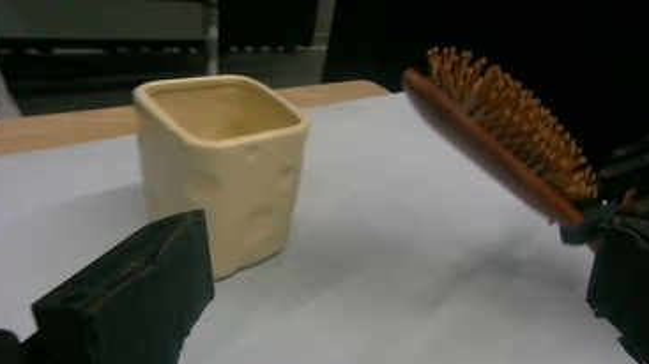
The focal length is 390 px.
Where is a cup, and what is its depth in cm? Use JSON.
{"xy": [197, 166], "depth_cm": 20.3}
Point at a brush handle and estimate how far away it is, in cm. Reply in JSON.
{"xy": [527, 186], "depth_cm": 21.8}
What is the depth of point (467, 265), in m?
0.35
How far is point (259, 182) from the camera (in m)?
0.23
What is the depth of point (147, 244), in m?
0.07
